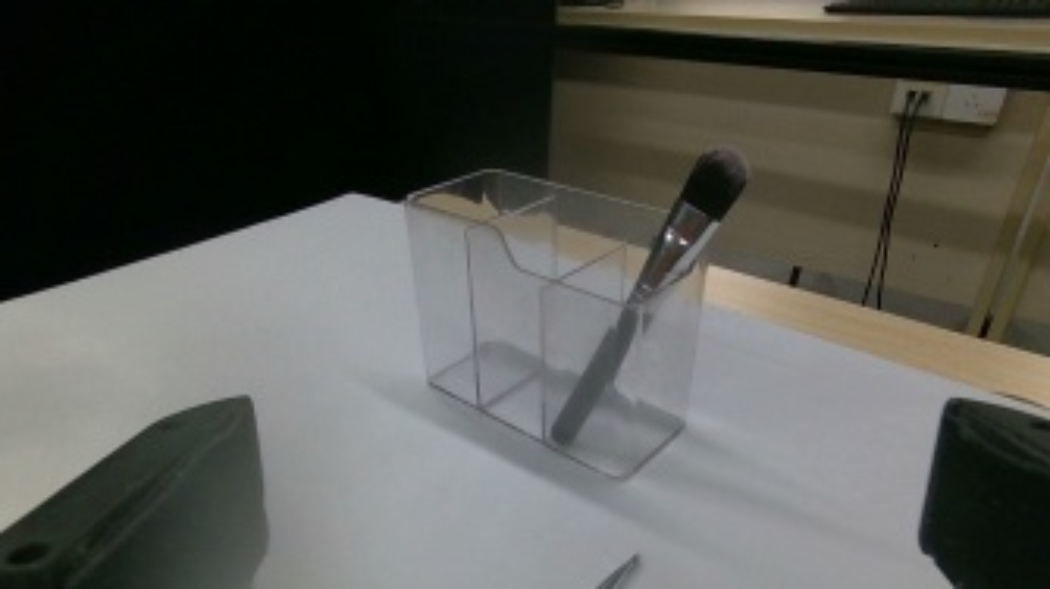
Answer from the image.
Input: Tell me the distance from the viewpoint to the box.
A: 23.3 inches B: 12.4 inches
Output: B: 12.4 inches
Input: I'm about to grab the box. How wide is it?
A: 5.1 inches B: 3.6 inches
Output: A: 5.1 inches
